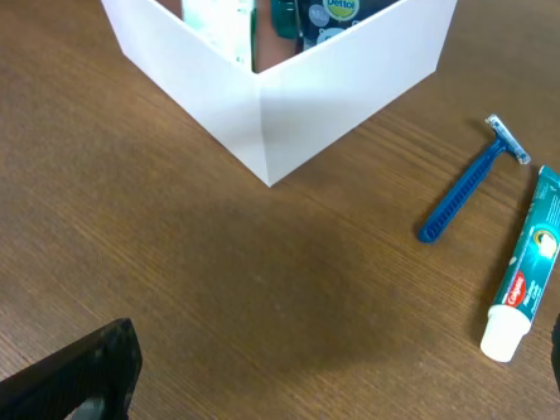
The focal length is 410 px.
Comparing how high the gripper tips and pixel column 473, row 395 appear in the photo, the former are higher.
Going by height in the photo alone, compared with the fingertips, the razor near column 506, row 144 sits higher.
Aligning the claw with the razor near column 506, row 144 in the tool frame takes 0.126 m right and 0.023 m down.
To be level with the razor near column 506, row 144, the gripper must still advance 0.221 m.
